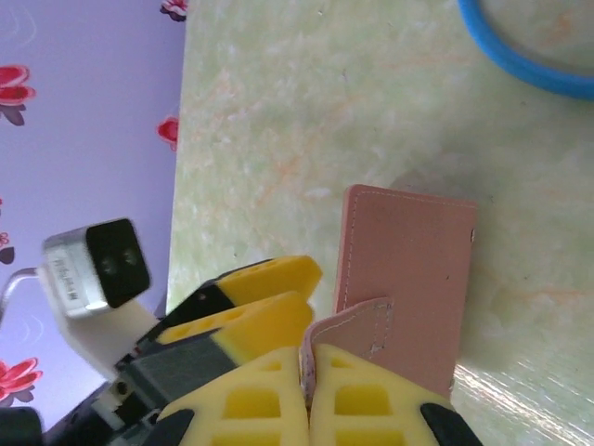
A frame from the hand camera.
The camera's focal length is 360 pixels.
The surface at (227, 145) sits 397mm from the camera.
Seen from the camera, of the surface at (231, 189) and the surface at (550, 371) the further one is the surface at (231, 189).
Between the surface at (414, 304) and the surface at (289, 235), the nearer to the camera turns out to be the surface at (414, 304).
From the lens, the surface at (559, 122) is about 164mm away.
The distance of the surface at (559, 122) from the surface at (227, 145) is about 308mm.
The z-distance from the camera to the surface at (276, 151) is 330mm.
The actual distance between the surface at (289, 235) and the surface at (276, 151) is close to 77mm.
